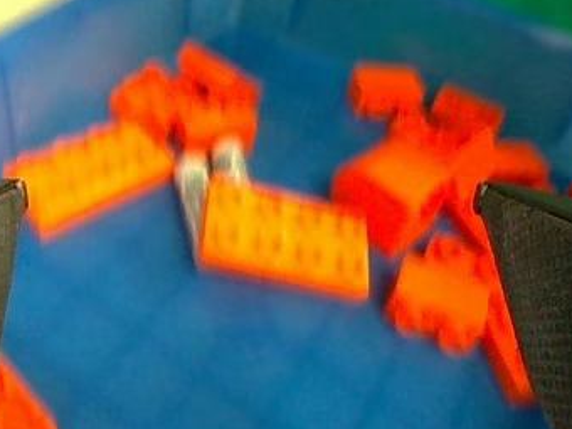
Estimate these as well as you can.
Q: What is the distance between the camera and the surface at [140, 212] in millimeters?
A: Estimated at 247 millimeters.
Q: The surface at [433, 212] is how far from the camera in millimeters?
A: Approximately 266 millimeters.
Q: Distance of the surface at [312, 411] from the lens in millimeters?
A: It's 210 millimeters away.
